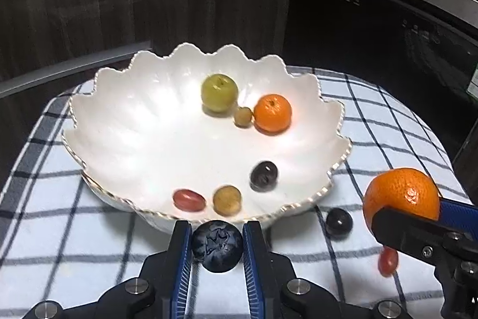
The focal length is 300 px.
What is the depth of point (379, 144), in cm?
36.0
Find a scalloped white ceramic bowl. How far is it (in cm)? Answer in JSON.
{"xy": [122, 134], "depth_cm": 33.1}
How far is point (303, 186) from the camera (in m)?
0.272
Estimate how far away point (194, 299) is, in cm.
21.5
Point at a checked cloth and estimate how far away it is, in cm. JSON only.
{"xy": [381, 124], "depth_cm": 39.0}
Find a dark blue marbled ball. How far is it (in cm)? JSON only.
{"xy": [217, 244], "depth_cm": 11.3}
